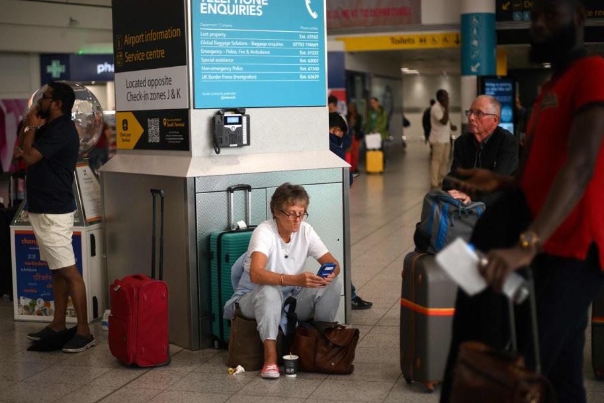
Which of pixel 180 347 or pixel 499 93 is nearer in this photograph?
pixel 180 347

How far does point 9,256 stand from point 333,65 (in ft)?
44.4

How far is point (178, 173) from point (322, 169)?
1.03 m

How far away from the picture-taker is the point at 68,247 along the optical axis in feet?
16.8

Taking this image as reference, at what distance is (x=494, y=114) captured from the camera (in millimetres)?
4618

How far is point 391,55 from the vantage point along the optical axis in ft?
86.4

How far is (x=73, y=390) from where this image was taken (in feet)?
14.0

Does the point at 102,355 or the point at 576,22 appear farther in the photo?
the point at 102,355

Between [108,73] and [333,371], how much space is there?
1405 cm

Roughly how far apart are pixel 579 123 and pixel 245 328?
9.01 feet

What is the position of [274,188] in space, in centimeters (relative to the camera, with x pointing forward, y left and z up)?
(525, 17, 9)

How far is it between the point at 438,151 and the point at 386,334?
30.4ft

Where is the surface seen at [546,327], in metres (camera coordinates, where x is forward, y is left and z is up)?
(2.21, -0.66, -0.34)

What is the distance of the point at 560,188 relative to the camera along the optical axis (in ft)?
6.64

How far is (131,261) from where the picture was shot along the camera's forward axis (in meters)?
5.49

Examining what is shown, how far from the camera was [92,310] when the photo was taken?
577 cm

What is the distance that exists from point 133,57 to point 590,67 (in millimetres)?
3822

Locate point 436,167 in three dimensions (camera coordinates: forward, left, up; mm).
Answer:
(14212, -2350, 587)

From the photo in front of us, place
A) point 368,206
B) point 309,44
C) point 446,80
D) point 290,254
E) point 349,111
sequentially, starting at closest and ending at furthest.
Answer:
point 290,254, point 309,44, point 368,206, point 349,111, point 446,80

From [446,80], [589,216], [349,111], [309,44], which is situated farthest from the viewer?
[446,80]

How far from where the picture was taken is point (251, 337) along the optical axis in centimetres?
447

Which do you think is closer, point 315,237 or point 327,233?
point 315,237

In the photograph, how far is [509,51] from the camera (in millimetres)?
21572
